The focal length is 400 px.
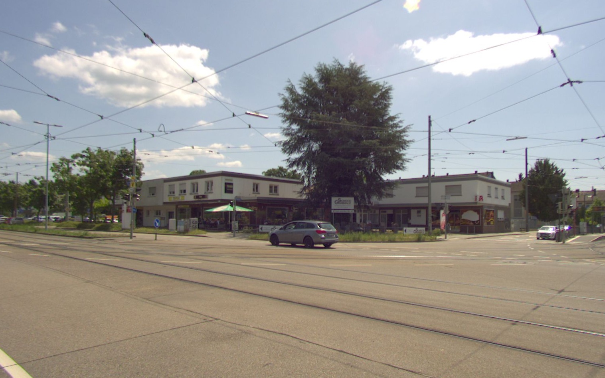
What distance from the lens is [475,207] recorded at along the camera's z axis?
49852 millimetres

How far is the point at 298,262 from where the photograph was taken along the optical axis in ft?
40.8

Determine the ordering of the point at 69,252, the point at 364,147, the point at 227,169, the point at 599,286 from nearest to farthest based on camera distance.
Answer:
the point at 599,286
the point at 69,252
the point at 364,147
the point at 227,169

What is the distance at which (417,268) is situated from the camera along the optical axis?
11130 millimetres

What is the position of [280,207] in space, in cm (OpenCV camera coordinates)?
(-298, 244, 5427)

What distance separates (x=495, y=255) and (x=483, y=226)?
36380 mm

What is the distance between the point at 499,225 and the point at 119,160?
51425mm

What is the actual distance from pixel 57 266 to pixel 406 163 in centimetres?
3605

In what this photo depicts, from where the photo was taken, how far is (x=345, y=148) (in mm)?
40240

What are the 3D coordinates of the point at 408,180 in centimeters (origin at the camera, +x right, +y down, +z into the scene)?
(1448, -109, 5438)

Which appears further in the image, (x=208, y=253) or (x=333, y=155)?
(x=333, y=155)

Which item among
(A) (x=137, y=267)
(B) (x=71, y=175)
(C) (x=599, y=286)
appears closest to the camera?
(C) (x=599, y=286)

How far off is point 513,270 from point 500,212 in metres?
49.1

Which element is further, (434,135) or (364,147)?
(364,147)

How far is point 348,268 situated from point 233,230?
29.9 meters

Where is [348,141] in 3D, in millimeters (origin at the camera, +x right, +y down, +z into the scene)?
(4451, -4501, 38941)

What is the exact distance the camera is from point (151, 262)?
40.0ft

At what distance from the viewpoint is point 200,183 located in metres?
50.3

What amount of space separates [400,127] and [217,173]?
861 inches

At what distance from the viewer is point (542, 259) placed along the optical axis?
14132 mm

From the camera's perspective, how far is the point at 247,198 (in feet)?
157

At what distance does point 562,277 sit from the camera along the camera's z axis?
954cm

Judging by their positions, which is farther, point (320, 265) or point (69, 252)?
point (69, 252)
